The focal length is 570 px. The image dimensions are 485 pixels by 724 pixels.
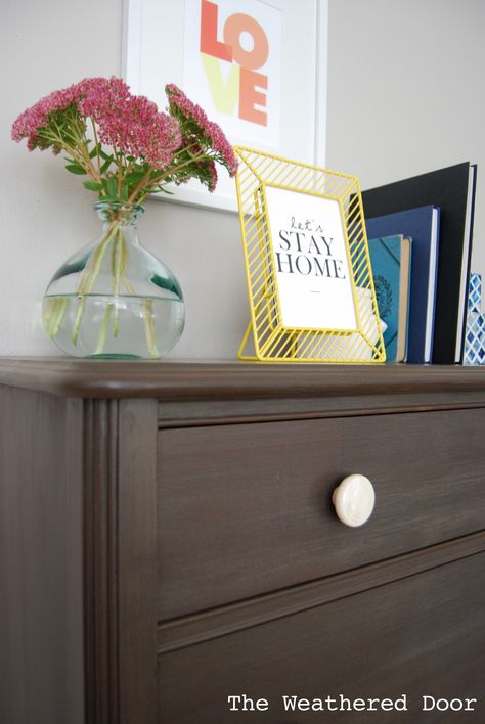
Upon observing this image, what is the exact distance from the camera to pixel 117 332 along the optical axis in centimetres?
68

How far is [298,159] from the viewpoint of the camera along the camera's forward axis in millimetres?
1125

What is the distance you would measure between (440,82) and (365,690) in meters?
1.39

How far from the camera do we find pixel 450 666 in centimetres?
71

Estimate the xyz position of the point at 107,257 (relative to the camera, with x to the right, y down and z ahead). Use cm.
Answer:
(-17, -13, 72)

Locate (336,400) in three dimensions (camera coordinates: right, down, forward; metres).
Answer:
(0.10, 0.04, 0.58)

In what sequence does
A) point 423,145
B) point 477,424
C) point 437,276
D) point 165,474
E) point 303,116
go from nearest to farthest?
point 165,474, point 477,424, point 437,276, point 303,116, point 423,145

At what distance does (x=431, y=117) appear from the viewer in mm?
1412

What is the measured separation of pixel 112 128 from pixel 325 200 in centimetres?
34

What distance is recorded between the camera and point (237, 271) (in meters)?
1.08

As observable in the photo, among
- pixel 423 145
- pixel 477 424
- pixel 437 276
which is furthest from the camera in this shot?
pixel 423 145

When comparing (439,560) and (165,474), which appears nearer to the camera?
(165,474)

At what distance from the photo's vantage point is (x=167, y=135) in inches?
27.0

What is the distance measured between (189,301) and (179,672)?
25.7 inches

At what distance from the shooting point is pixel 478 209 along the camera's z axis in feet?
5.29

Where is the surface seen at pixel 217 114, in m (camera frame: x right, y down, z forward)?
(-0.04, -0.45, 1.02)

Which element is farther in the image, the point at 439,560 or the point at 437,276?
the point at 437,276

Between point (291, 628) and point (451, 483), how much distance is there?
28cm

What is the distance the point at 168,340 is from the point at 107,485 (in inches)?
12.6

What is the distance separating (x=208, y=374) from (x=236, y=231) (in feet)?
2.16

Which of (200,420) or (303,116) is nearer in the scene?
(200,420)

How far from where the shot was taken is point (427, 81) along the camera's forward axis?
140 centimetres

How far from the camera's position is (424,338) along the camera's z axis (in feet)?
3.01
